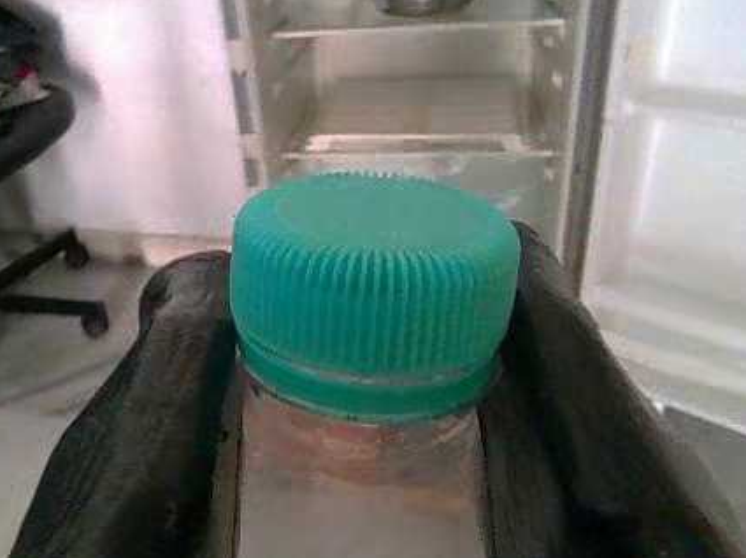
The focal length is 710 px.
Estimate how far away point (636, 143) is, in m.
0.683
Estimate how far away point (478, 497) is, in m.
0.073
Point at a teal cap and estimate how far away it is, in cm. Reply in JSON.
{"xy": [373, 286], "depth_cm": 6.2}
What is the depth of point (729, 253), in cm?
70.9
